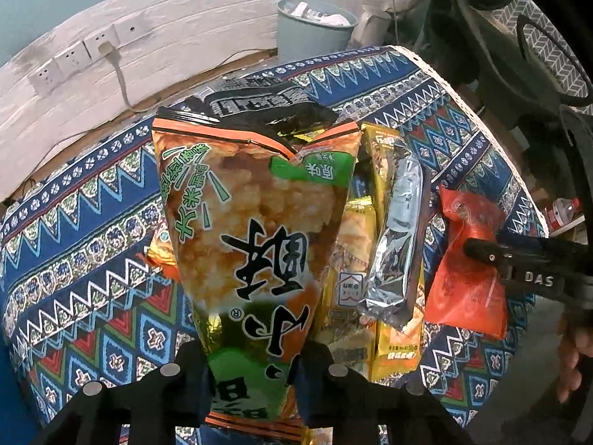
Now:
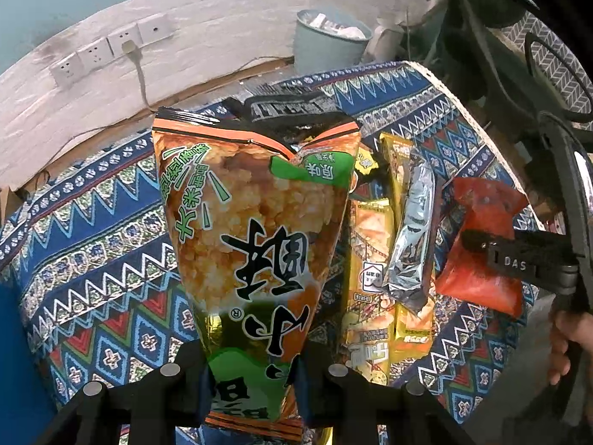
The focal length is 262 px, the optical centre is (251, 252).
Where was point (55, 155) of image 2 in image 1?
[40, 163]
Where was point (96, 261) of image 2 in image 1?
[62, 280]
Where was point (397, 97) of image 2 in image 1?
[381, 83]
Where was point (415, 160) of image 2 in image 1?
[401, 152]
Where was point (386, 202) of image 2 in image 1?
[368, 201]
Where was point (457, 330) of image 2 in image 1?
[449, 339]
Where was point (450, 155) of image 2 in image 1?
[442, 144]
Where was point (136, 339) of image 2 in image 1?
[105, 360]
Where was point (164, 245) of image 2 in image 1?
[127, 261]
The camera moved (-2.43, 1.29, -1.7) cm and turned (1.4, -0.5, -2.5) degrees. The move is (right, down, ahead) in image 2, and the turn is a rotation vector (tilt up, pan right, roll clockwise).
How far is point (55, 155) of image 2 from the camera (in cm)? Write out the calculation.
In image 1: (40, 163)
Lens distortion: too large to triangulate
Depth ≈ 63.2 cm
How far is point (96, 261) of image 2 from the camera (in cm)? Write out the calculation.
In image 1: (62, 280)
Lens distortion: too large to triangulate
Depth ≈ 19.0 cm
